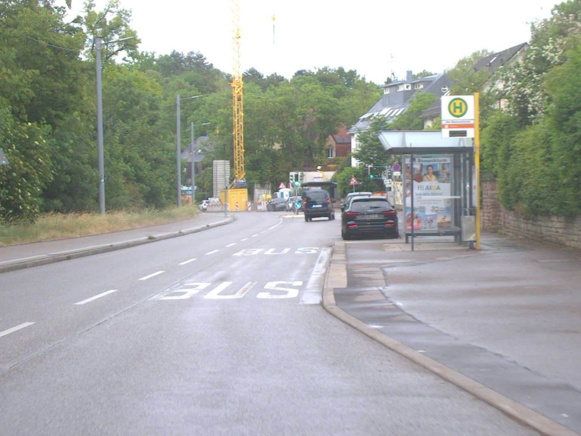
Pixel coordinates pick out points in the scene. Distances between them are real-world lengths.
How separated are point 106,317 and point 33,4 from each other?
5490 centimetres

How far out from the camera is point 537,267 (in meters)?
23.0

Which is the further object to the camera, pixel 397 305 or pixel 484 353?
pixel 397 305

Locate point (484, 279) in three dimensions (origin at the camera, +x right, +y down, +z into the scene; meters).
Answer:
(2.85, 0.90, 20.52)

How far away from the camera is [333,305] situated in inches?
731

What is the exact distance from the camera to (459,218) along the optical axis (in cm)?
3618

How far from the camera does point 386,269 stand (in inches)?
906

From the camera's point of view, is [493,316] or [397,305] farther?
[397,305]

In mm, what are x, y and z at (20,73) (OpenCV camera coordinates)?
(-11394, -6071, 58878)

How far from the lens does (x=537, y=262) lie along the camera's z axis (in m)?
24.1

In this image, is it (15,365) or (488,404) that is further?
(15,365)

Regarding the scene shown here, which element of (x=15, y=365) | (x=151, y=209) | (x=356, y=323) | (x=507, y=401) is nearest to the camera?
(x=507, y=401)

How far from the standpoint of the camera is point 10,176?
4951cm

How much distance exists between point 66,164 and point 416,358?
51.7 metres

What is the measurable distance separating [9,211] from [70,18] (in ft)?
71.6

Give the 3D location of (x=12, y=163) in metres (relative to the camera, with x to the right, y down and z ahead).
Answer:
(-9.90, -1.94, 49.55)

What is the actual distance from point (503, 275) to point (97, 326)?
759 cm

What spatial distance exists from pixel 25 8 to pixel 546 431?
64164mm

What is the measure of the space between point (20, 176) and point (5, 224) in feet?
29.7

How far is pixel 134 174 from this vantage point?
76.9 metres

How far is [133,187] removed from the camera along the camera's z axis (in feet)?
251

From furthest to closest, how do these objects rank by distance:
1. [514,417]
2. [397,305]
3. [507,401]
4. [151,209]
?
1. [151,209]
2. [397,305]
3. [507,401]
4. [514,417]

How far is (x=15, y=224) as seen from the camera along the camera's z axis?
4349cm
